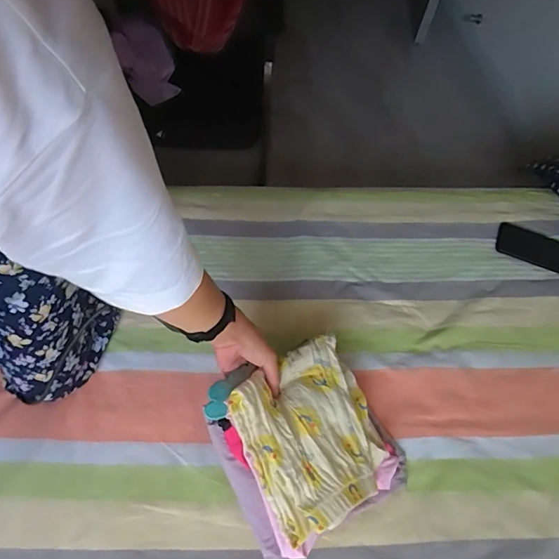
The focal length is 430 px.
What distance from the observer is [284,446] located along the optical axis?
562 mm

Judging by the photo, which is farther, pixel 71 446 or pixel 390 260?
pixel 390 260

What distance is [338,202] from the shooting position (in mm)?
944

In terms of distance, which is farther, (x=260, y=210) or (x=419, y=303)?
(x=260, y=210)

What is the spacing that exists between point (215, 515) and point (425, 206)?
73.6 cm

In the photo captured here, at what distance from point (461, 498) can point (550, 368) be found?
30.0 cm

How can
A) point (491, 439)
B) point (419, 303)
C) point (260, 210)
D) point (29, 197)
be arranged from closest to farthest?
point (29, 197), point (491, 439), point (419, 303), point (260, 210)

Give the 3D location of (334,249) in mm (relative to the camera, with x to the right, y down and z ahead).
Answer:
(112, -61, 874)

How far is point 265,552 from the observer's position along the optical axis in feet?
1.905

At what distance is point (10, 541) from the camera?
1.870ft

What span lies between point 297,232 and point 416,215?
0.273 metres

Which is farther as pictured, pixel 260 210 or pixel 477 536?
pixel 260 210

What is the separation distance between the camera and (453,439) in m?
0.700

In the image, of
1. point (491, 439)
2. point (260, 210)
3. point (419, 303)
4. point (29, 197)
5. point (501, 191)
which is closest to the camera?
point (29, 197)

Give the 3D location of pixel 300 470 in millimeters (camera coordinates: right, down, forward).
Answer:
(27, 250, 569)

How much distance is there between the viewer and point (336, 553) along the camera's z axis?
60.9 cm

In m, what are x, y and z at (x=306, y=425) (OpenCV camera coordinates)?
(0.037, 0.202, 0.598)

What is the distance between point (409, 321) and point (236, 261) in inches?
13.55

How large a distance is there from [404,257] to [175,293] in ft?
2.099

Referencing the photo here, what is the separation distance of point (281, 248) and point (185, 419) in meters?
0.369

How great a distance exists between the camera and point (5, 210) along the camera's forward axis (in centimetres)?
19.7

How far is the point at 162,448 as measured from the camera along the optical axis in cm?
65.4

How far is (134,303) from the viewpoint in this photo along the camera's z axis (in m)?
0.331
